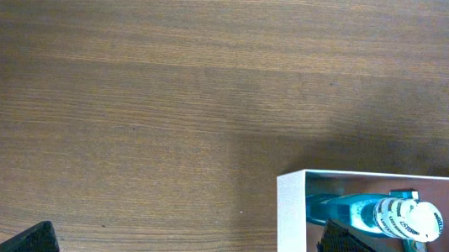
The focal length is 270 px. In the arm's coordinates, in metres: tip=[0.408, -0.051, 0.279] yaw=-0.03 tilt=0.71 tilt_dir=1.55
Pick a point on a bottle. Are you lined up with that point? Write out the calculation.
Bottle: at (406, 218)
Spot straight below the gripper: (191, 215)
Error right in the image: about 0.167 m
Error up in the image: about 0.002 m
Image right, in the arm's axes = (cos(yaw), sin(yaw)) = (cos(-0.03), sin(-0.03)) = (1.000, -0.030)
Image up, in the arm's axes = (-sin(yaw), cos(yaw)) = (0.030, 1.000)
Move = error right * image right + error up * image up = 0.167 * (1.000, -0.030) + 0.002 * (0.030, 1.000) = (0.167, -0.003) m
Goal = tip + move = (0.408, -0.051) + (0.167, -0.003) = (0.575, -0.054) m
Distance to move = sqrt(0.167^2 + (-0.003)^2) = 0.167 m
Lined up (within 0.02 m)? 0.167 >= 0.02, so no
